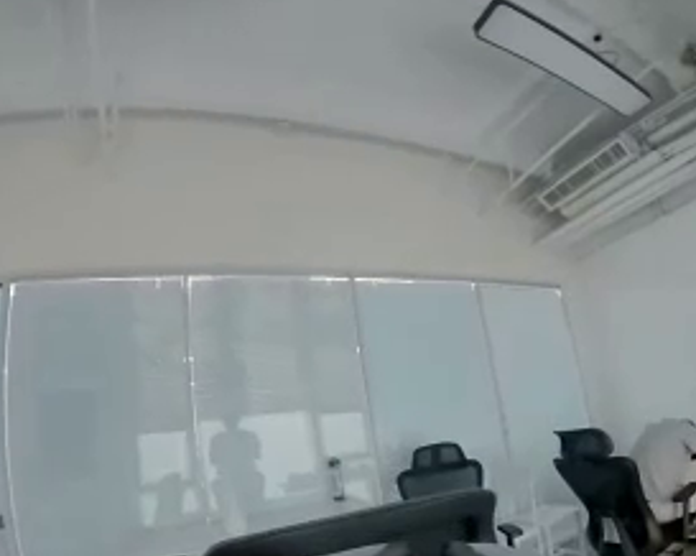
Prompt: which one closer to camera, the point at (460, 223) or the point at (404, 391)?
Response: point at (404, 391)

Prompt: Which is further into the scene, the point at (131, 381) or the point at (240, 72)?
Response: point at (240, 72)

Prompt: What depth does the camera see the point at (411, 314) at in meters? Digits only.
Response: 2.9

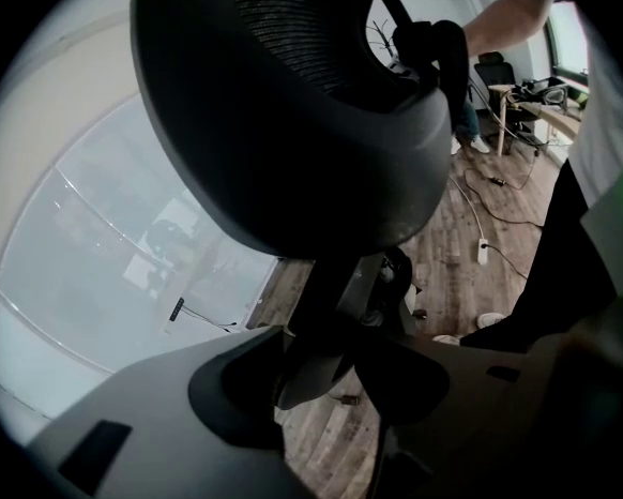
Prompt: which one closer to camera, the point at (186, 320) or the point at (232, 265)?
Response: point at (186, 320)

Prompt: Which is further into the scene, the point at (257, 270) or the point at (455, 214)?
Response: point at (257, 270)

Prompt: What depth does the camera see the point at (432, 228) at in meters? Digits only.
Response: 1.1

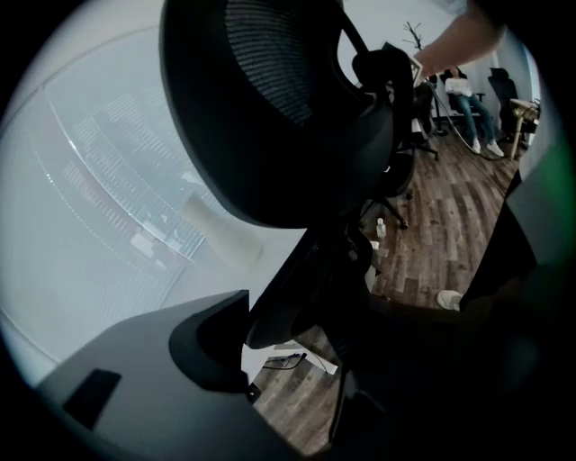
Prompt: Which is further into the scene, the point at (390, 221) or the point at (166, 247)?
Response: point at (390, 221)

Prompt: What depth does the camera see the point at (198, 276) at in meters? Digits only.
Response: 0.5

